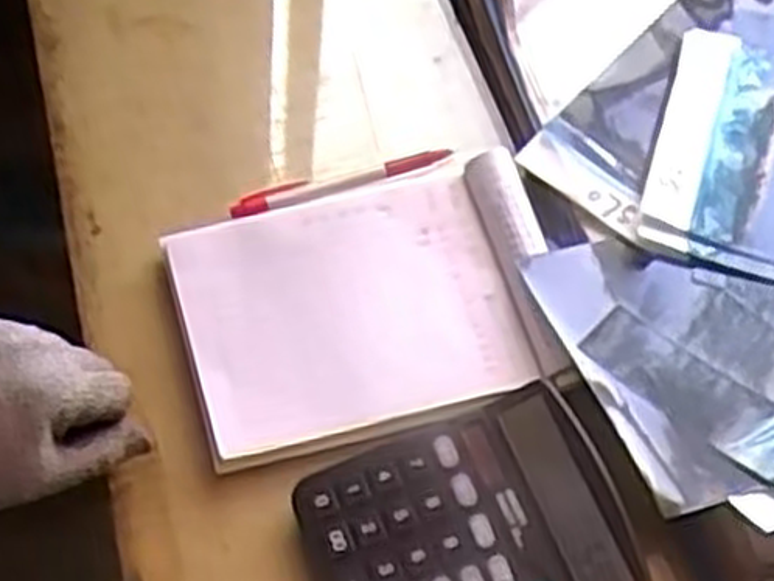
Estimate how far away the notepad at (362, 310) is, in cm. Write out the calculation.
Edges: (188, 349), (547, 248)
Actual span: about 20.2 cm
Span in pixels = sqrt((547 - 188)^2 + (349 - 248)^2) = 373 px
Focal length: about 1170 px
Distance from the camera = focal length * actual span / span in pixels = 1170 * 20.2 / 373 = 63.4 cm
